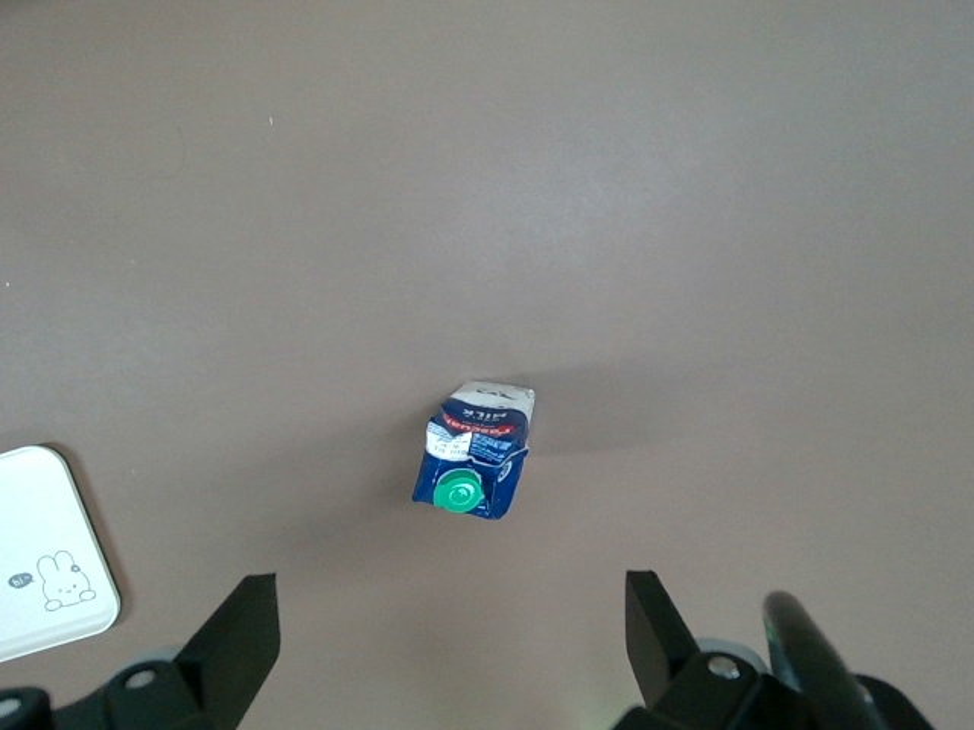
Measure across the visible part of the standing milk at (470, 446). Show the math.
Physical size ≈ 7.8 cm
Edges: (425, 437), (525, 457)
Apparent size = sqrt((525 - 425)^2 + (457 - 437)^2) = 102 px
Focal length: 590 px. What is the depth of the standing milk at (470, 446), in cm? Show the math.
Distance from the camera = focal length * physical size / apparent size = 590 * 7.8 / 102 = 45.1 cm
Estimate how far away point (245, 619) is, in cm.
12.9
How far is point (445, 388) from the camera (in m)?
0.61
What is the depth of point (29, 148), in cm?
59.2
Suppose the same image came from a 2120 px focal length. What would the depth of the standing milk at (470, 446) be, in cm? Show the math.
Distance from the camera = focal length * physical size / apparent size = 2120 * 7.8 / 102 = 162.1 cm
